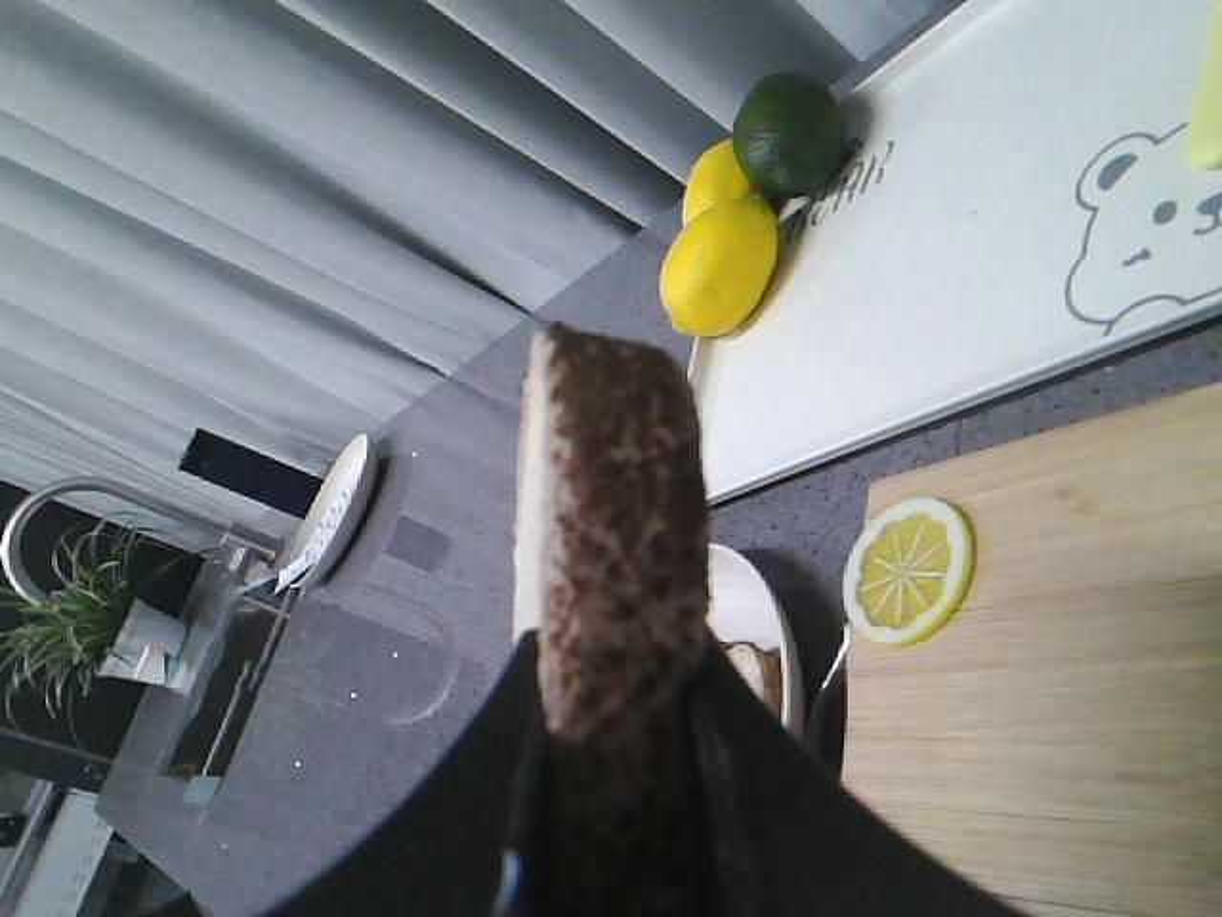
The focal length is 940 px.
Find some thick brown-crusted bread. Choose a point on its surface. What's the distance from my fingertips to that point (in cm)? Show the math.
Where the fingertips would meet: pixel (628, 694), depth ≈ 11.7 cm
Thick brown-crusted bread: pixel (613, 516), depth ≈ 8.8 cm
Forward = object depth - fingertip depth = 8.8 - 11.7 = -2.9 cm
Right of the fingertips ≈ -0.2 cm
Down from the fingertips ≈ -2.4 cm
Total distance = sqrt(forward^2 + right^2 + down^2) = sqrt((-2.9)^2 + (-0.2)^2 + (-2.4)^2) = 3.8 cm
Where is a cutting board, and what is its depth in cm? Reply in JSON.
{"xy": [1037, 744], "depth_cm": 27.9}
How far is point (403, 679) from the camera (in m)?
0.792
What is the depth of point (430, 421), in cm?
110.4
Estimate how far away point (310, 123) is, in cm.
79.3
